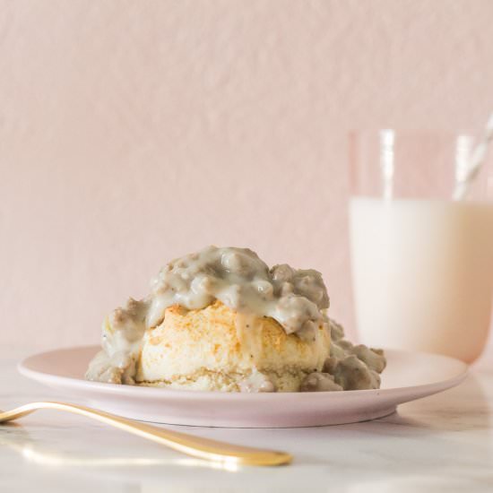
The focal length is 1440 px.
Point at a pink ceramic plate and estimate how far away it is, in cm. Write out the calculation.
Position in the image: (248, 407)
Edge pixels: (19, 367), (453, 385)
Size in pixels = sqrt((453 - 19)^2 + (385 - 367)^2) = 434 px
True size ≈ 20.2 cm
Distance = focal length * true size / size in pixels = 1440 * 20.2 / 434 = 67.0 cm
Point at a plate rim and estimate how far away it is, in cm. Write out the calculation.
Position in the image: (232, 395)
Edge pixels: (21, 374), (465, 377)
Size in pixels = sqrt((465 - 21)^2 + (377 - 374)^2) = 444 px
True size ≈ 19.9 cm
Distance = focal length * true size / size in pixels = 1440 * 19.9 / 444 = 64.5 cm
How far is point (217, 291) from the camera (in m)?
0.701
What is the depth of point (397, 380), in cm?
80.1
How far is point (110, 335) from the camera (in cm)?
73.0
